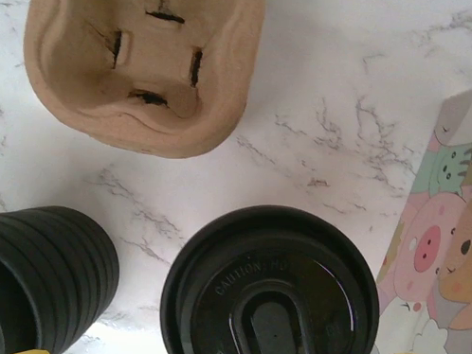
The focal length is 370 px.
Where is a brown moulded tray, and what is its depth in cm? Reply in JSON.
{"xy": [147, 75], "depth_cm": 20.8}
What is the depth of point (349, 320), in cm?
13.8
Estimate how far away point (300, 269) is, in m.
0.14
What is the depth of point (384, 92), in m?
0.25
